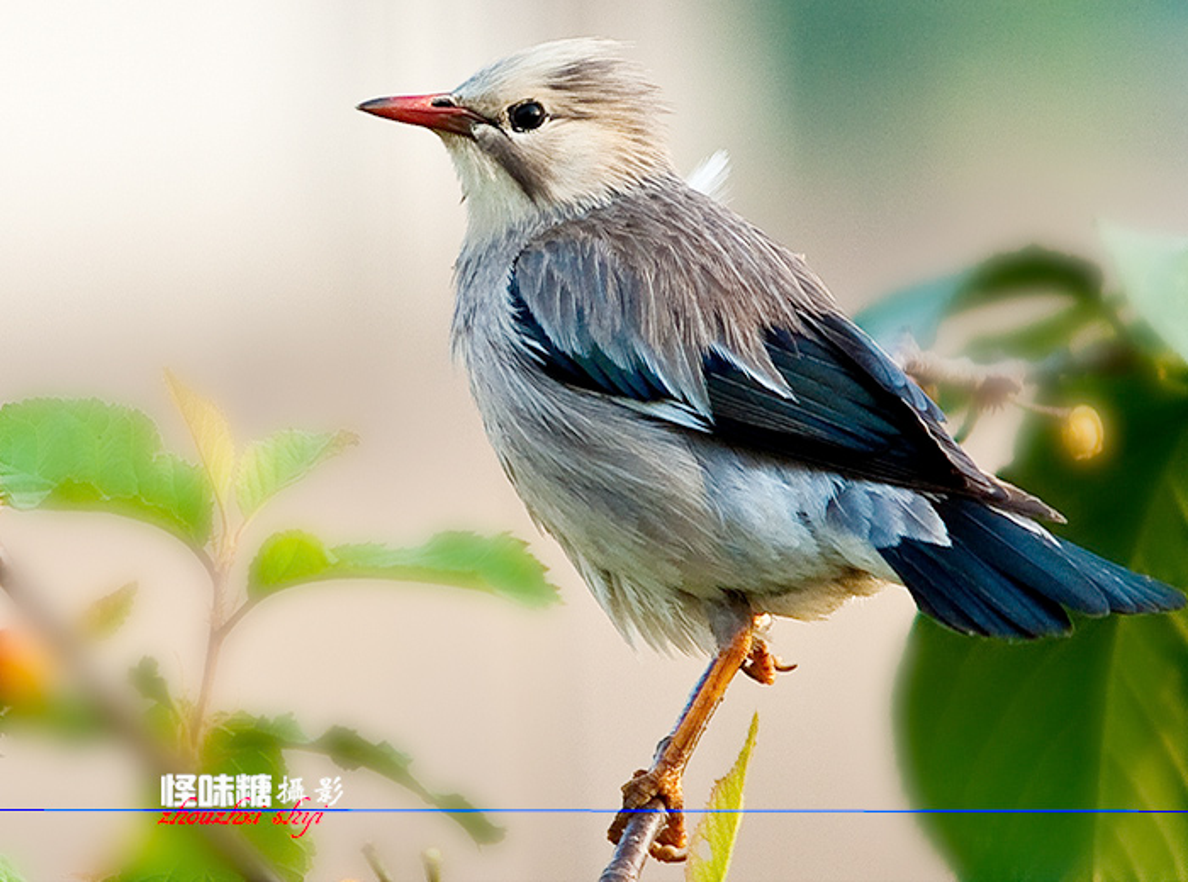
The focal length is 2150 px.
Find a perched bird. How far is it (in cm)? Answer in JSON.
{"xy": [706, 392], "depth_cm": 48.4}
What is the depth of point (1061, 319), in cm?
46.4
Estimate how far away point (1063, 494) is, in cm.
46.6
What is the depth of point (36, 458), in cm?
33.6
